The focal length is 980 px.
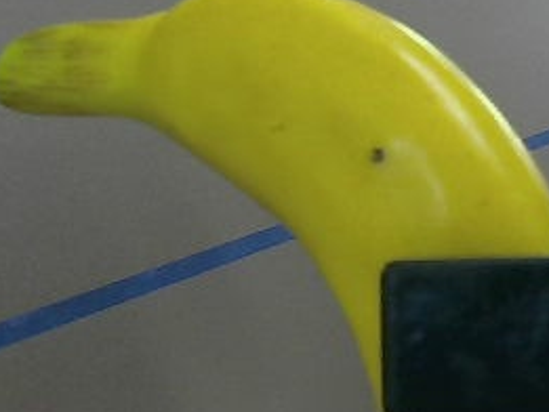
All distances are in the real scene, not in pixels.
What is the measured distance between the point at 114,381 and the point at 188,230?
0.276 ft

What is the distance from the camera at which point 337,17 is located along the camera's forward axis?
155mm

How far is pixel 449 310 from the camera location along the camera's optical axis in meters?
0.125

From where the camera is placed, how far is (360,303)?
15.0 centimetres

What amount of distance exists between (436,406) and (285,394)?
1.173 ft

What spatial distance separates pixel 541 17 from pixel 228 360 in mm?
424

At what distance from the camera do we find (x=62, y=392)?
0.421 m

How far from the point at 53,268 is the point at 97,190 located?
0.045 m

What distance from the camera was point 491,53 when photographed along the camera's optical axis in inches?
27.20

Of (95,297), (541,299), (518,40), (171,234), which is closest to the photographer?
(541,299)

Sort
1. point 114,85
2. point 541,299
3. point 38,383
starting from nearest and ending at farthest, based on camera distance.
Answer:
point 541,299
point 114,85
point 38,383

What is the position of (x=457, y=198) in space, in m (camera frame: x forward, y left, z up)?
(0.139, -0.026, 0.001)

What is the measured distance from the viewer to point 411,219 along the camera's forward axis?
141 millimetres

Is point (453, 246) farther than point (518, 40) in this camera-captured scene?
No

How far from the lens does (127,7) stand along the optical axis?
51.6 centimetres

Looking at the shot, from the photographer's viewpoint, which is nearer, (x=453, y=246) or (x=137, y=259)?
(x=453, y=246)

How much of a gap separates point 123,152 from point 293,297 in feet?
0.369

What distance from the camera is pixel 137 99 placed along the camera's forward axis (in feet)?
0.588

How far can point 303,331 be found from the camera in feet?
1.645

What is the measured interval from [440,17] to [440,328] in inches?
22.54

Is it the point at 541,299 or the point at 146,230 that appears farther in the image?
the point at 146,230

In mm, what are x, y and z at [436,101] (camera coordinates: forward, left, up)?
(146, -24, 16)

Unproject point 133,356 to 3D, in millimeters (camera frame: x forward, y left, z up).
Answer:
(445, 61, -65)
